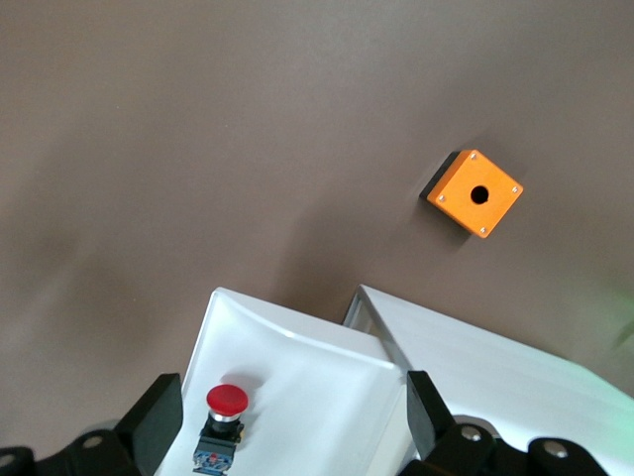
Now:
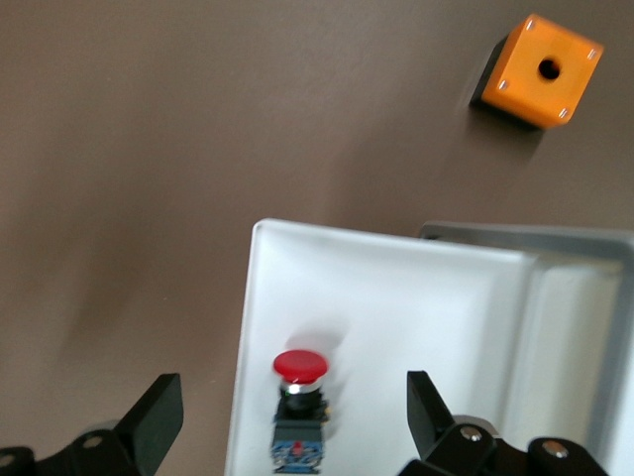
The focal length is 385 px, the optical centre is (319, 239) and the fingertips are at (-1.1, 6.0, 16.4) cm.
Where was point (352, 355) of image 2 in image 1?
[268, 395]
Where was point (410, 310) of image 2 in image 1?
[318, 373]
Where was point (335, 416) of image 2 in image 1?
[247, 436]
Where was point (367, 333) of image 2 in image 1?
[283, 383]
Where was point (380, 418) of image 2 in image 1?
[280, 443]
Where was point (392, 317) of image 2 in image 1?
[304, 375]
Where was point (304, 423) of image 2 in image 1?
[221, 442]
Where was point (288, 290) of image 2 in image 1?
[230, 341]
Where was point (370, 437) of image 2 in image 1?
[270, 455]
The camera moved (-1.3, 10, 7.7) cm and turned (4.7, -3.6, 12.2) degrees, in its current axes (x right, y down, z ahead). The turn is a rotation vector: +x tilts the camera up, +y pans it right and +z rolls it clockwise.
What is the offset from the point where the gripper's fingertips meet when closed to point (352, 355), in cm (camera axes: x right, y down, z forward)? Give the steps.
Match in image 1: (268, 395)
Lens distortion: small
Corrected for the turn = (268, 395) rotated by (-4.7, 3.6, -12.2) degrees = (329, 437)
Shift in y = 437 - 355 = 82 px
Pixels from centre = 437 - 239 = 198 px
Depth = (focal length × move down - pixels from centre × move ahead) / shift = (385 × 10 - 198 × 7.7) / 82 = (3850 - 1524.6) / 82 = 2325.4 / 82 = 28.4 cm
Right of the camera = (x - centre x) × depth / focal length = (352 - 319) × 28.4 / 385 = 2.4 cm
Down from the camera = (y - centre y) × depth / focal length = (355 - 239) × 28.4 / 385 = 8.6 cm
From the fingertips = (right, down, depth) - fingertips = (2.4, 8.6, 28.4) - (-1.1, 6.0, 16.4) = (3.5, 2.6, 12.0) cm
Would closing now pinch that exact spot? no
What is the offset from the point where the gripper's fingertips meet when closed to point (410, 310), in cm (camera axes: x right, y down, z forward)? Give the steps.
Match in image 1: (318, 373)
Lens distortion: small
Corrected for the turn = (318, 373) rotated by (-4.7, 3.6, -12.2) degrees = (375, 404)
Shift in y = 404 - 310 = 94 px
Pixels from centre = 404 - 239 = 165 px
Depth = (focal length × move down - pixels from centre × move ahead) / shift = (385 × 10 - 165 × 7.7) / 94 = (3850 - 1270.5) / 94 = 2579.5 / 94 = 27.4 cm
Right of the camera = (x - centre x) × depth / focal length = (410 - 319) × 27.4 / 385 = 6.5 cm
Down from the camera = (y - centre y) × depth / focal length = (310 - 239) × 27.4 / 385 = 5.1 cm
From the fingertips = (right, down, depth) - fingertips = (6.5, 5.1, 27.4) - (-1.1, 6.0, 16.4) = (7.6, -0.9, 11.0) cm
Would closing now pinch that exact spot? no
